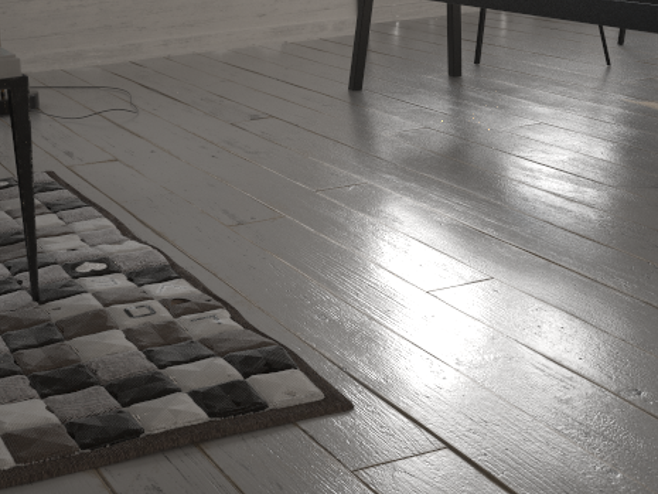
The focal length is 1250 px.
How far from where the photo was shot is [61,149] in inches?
150

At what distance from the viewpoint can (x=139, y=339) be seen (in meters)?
2.23

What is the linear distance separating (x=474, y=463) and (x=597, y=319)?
24.2 inches

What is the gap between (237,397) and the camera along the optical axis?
6.55 ft

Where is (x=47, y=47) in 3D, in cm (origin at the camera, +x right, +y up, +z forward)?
(-121, 85, 527)

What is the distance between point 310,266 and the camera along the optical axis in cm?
266

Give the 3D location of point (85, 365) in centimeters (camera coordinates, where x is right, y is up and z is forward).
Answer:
(-41, -20, 213)

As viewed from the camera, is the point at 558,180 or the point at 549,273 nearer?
the point at 549,273

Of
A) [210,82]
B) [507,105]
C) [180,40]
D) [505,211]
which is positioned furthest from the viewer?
[180,40]

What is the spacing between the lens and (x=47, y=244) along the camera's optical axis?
2799 millimetres

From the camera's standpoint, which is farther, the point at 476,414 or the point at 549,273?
the point at 549,273

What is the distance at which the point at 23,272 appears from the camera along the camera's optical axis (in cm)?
262

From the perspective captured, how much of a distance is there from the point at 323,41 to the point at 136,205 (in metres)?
2.78

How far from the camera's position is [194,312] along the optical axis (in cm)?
234

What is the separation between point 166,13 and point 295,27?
64 centimetres

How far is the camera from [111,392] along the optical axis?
2029mm

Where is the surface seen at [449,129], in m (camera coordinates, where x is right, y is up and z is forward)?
(0.37, 0.36, 3.87)

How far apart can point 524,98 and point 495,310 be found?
6.66ft

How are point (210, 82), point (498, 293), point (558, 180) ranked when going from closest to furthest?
point (498, 293) → point (558, 180) → point (210, 82)

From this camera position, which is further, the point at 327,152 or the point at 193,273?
the point at 327,152

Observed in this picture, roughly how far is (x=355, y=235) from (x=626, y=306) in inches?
26.8

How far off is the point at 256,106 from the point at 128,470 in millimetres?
2620

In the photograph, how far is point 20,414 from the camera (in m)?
1.95
